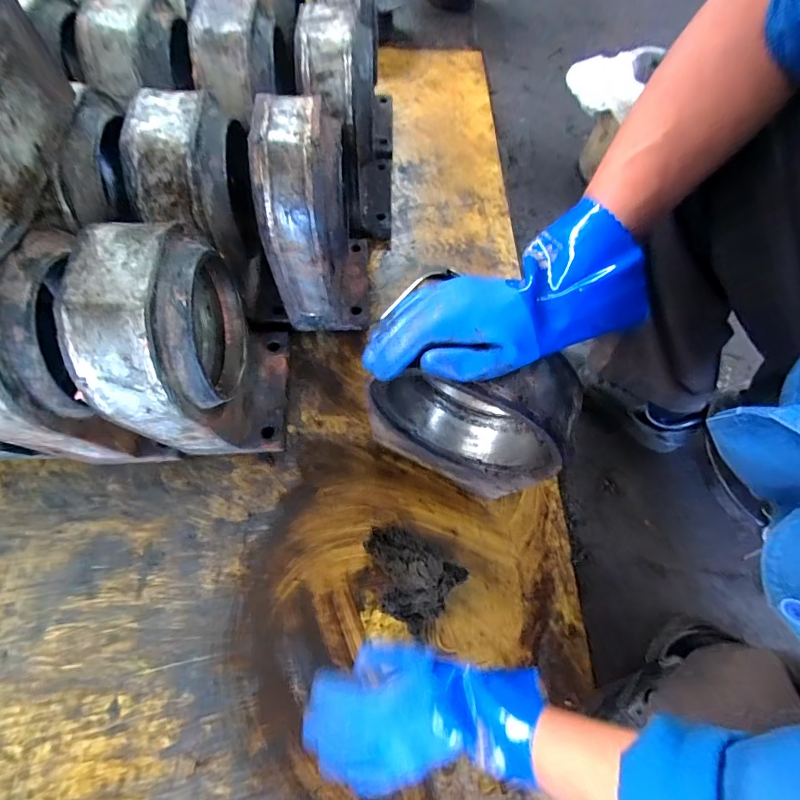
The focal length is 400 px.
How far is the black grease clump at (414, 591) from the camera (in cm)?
54.3
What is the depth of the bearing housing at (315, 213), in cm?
62.2
